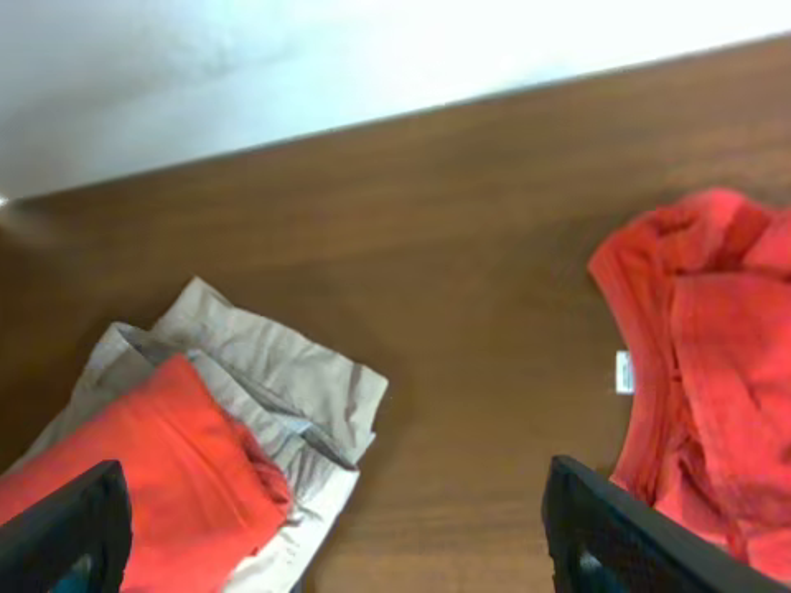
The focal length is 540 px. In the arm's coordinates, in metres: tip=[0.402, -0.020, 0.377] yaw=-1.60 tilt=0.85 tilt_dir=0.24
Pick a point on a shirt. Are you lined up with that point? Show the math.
Shirt: pixel (767, 379)
Going straight down, the gripper lands at: (472, 491)
Gap right in the picture ~ 0.212 m
Gap up in the picture ~ 0.075 m
Picture right, in the arm's axes = (cos(yaw), sin(yaw)) = (cos(-1.60), sin(-1.60)) = (-0.029, -1.000)
Picture up, in the arm's axes = (-sin(yaw), cos(yaw)) = (1.000, -0.029)
Move = gap right * picture right + gap up * picture up = 0.212 * (-0.029, -1.000) + 0.075 * (1.000, -0.029) = (0.069, -0.214) m
Goal = tip + move = (0.402, -0.020) + (0.069, -0.214) = (0.471, -0.234) m
Distance to move = sqrt(0.069**2 + (-0.214)**2) = 0.225 m
Lined up (within 0.02 m)? 0.225 >= 0.02, so no
